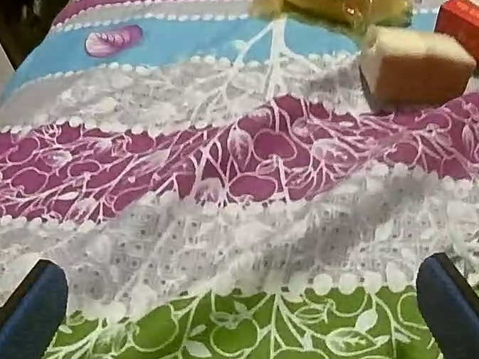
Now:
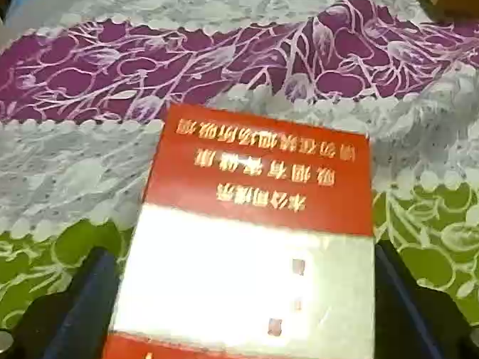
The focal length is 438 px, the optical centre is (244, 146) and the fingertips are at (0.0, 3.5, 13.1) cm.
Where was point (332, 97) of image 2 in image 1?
[243, 200]
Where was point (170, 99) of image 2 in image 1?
[104, 201]
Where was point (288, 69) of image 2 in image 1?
[197, 175]
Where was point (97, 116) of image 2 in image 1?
[44, 214]
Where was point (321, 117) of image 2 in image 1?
[227, 220]
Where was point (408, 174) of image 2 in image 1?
[302, 277]
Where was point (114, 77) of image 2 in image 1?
[64, 179]
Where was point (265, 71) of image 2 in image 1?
[173, 179]
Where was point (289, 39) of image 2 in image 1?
[204, 146]
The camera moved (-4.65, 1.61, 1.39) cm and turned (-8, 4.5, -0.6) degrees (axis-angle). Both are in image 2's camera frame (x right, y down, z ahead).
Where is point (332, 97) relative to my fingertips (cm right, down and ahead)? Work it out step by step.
Match in image 1: (243, 200)
Lens distortion: small
With the camera's turn undone = (243, 200) rotated by (8, -4.5, 0.6) degrees = (208, 138)
Parallax in x = 208 − 332 = -124 px
Pixels from centre = 208 − 244 = -36 px
Depth = (focal length × move right − pixels from centre × move ahead) / parallax = (438 × (-4.65) − (-36) × 1.39) / (-124) = (-2036.7 − (-50.04)) / (-124) = -1986.66 / (-124) = 16.0 cm
Right of the camera = (x − centre x) × depth / focal length = (332 − 244) × 16.0 / 438 = 3.2 cm
Down from the camera = (y − centre y) × depth / focal length = (97 − 146) × 16.0 / 438 = -1.8 cm
From the fingertips = (right, down, depth) − fingertips = (3.2, -1.8, 16.0) − (0.0, 3.5, 13.1) = (3.2, -5.3, 2.9) cm
Between the fingers? no
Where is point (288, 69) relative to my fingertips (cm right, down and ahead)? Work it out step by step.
Match in image 1: (197, 175)
Lens distortion: small
With the camera's turn undone = (197, 175) rotated by (8, -4.5, 0.6) degrees = (162, 113)
Parallax in x = 162 − 288 = -126 px
Pixels from centre = 162 − 244 = -82 px
Depth = (focal length × move right − pixels from centre × move ahead) / parallax = (438 × (-4.65) − (-82) × 1.39) / (-126) = (-2036.7 − (-113.98)) / (-126) = -1922.72 / (-126) = 15.3 cm
Right of the camera = (x − centre x) × depth / focal length = (288 − 244) × 15.3 / 438 = 1.5 cm
Down from the camera = (y − centre y) × depth / focal length = (69 − 146) × 15.3 / 438 = -2.7 cm
From the fingertips = (right, down, depth) − fingertips = (1.5, -2.7, 15.3) − (0.0, 3.5, 13.1) = (1.5, -6.2, 2.2) cm
Between the fingers? no
